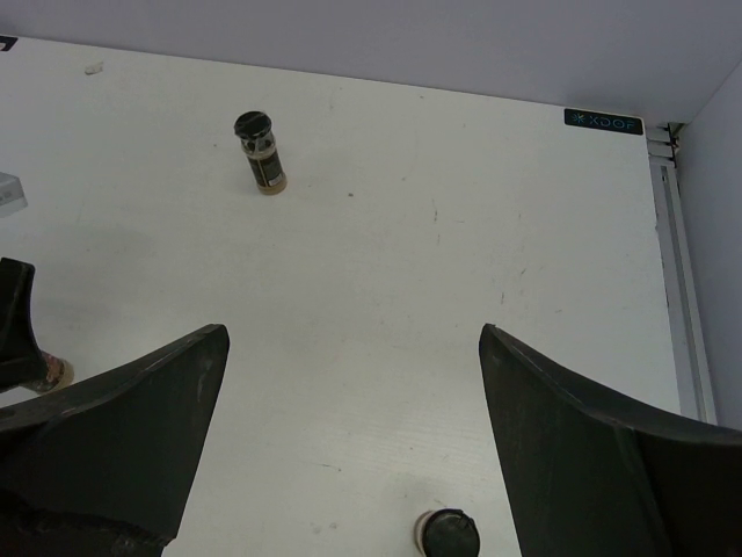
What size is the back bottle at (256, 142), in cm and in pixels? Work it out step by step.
Actual size ≈ 10.8 cm
Opposite edges: (248, 111), (270, 194)
Size in pixels = √((270 - 248)² + (194 - 111)²) = 86 px
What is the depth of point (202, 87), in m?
0.677
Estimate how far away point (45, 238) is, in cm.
55.7
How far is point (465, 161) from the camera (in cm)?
61.1
